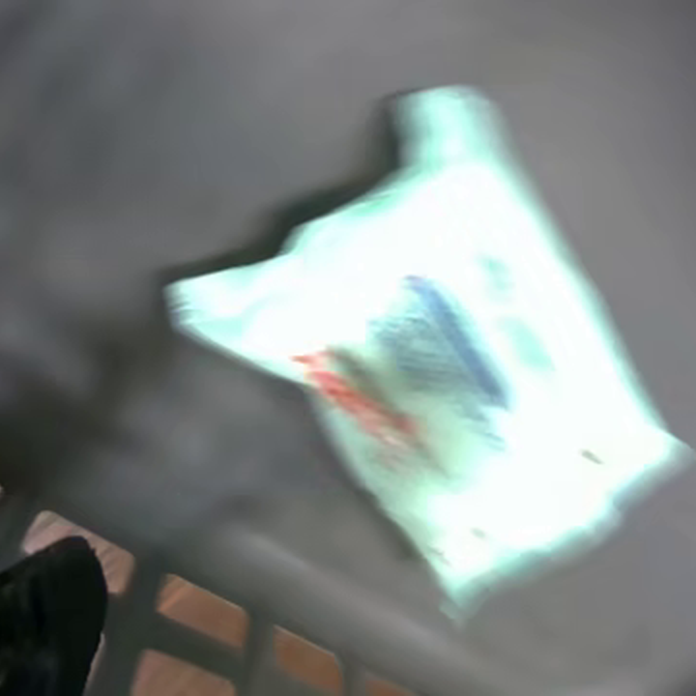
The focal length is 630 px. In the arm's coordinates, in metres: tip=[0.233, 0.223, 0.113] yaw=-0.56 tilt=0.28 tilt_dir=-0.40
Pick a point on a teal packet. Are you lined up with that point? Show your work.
Teal packet: at (420, 310)
Where the gripper would land: (341, 354)
Error right in the picture ~ 0.021 m
Error up in the picture ~ 0.011 m
Picture right, in the arm's axes = (cos(yaw), sin(yaw)) = (cos(-0.56), sin(-0.56)) = (0.847, -0.531)
Picture up, in the arm's axes = (-sin(yaw), cos(yaw)) = (0.531, 0.847)
Move = error right * picture right + error up * picture up = 0.021 * (0.847, -0.531) + 0.011 * (0.531, 0.847) = (0.024, -0.002) m
New position = tip + move = (0.233, 0.223) + (0.024, -0.002) = (0.257, 0.221) m
Length of the move = sqrt(0.024**2 + (-0.002)**2) = 0.024 m
Lined up (within 0.02 m)? 0.024 >= 0.02, so no
